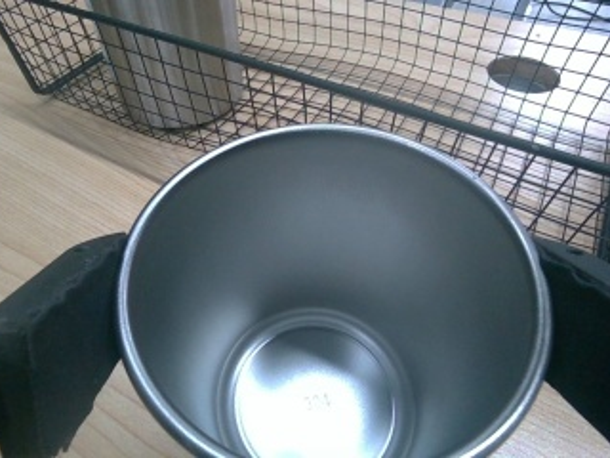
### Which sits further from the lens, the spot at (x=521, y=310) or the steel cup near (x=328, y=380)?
The steel cup near (x=328, y=380).

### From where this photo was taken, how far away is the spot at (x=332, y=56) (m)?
~0.332 meters.

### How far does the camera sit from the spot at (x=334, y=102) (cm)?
~28.8 centimeters.

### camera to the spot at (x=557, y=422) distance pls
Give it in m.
~0.161 meters.

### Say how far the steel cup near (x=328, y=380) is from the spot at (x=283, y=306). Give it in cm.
~2.5 centimeters.

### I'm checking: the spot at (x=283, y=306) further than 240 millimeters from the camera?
No.

